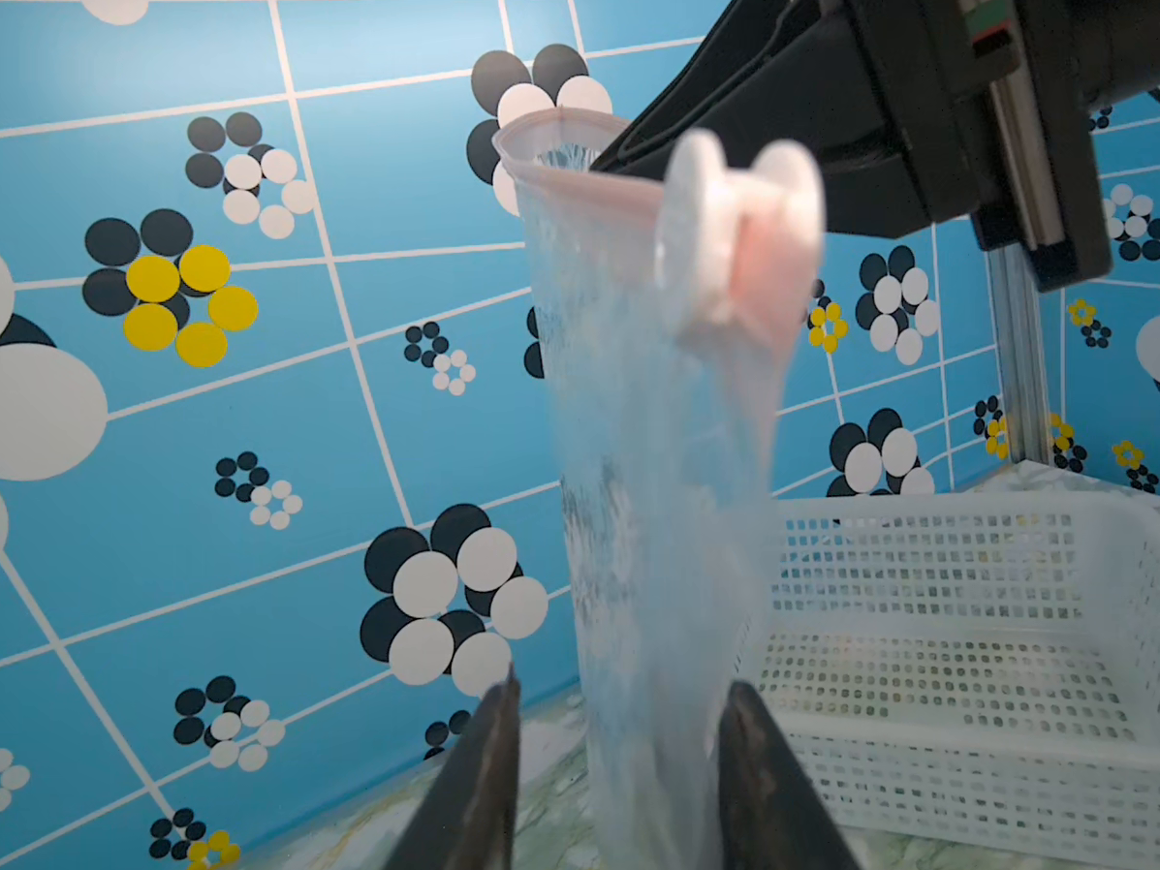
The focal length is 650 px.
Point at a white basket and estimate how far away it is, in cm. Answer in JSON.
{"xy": [1013, 670], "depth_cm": 51.0}
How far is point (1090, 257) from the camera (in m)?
0.126
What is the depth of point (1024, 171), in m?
0.120
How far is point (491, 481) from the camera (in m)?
0.604
